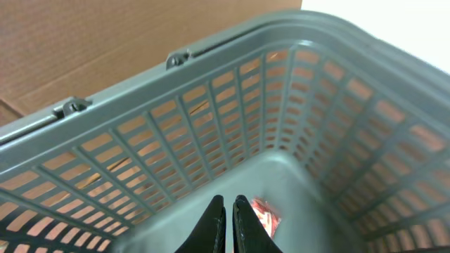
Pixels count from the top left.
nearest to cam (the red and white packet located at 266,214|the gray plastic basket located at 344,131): The gray plastic basket
